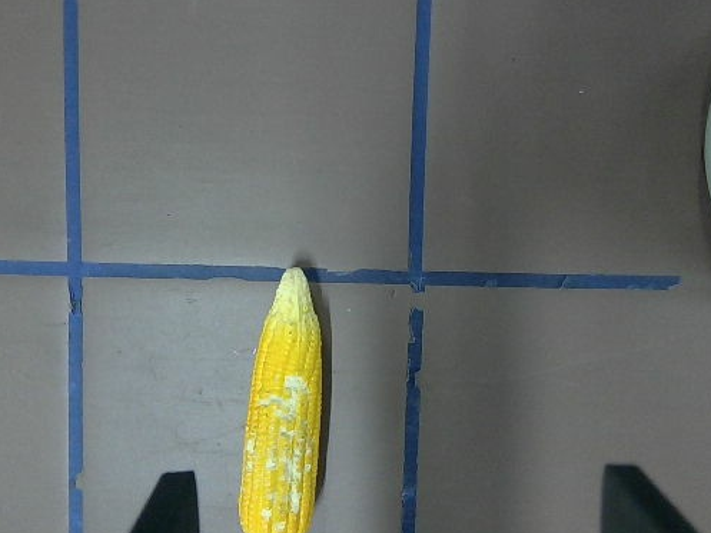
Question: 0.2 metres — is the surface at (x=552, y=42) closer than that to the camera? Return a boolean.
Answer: False

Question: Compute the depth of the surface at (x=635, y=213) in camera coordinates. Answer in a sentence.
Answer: It's roughly 0.46 metres from the lens.

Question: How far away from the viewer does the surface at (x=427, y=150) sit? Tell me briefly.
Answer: Roughly 0.46 metres.

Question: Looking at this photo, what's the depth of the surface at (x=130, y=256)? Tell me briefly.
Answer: Close to 0.46 metres.

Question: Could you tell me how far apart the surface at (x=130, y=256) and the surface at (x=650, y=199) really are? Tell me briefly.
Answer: Around 0.36 metres, point to point.

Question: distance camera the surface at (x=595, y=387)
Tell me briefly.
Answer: 0.48 metres from the camera.

